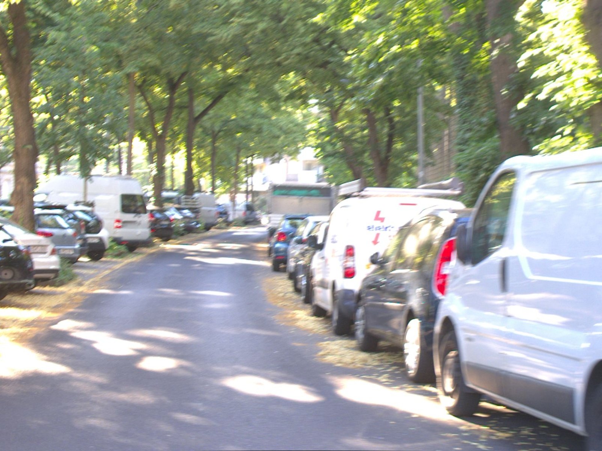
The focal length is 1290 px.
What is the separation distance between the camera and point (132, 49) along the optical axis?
1863 inches

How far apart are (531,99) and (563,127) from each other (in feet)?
6.10

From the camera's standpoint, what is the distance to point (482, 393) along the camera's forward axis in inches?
357

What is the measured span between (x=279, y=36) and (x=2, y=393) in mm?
32674

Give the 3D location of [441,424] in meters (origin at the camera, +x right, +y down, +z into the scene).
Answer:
(1.08, 1.52, 9.91)

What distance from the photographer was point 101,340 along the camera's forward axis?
16.1m

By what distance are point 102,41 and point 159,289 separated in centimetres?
2201

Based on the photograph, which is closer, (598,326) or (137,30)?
(598,326)

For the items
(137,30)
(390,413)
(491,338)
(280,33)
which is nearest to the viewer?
(491,338)

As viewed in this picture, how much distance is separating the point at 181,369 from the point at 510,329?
17.0 ft

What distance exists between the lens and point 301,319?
1929 cm

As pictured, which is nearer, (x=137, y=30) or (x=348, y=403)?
(x=348, y=403)

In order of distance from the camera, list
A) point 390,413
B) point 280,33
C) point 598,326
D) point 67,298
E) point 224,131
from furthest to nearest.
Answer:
point 224,131
point 280,33
point 67,298
point 390,413
point 598,326

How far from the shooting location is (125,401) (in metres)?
10.8

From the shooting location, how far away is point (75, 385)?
39.2ft

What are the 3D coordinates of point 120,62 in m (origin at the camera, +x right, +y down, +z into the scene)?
(-6.61, -5.95, 47.16)

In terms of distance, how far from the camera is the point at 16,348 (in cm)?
1507

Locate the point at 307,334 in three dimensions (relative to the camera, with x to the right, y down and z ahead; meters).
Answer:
(0.09, 1.43, 17.09)

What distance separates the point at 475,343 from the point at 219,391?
2831 millimetres

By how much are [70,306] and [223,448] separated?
13643mm

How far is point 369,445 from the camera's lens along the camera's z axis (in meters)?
8.75

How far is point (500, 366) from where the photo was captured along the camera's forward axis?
878 cm
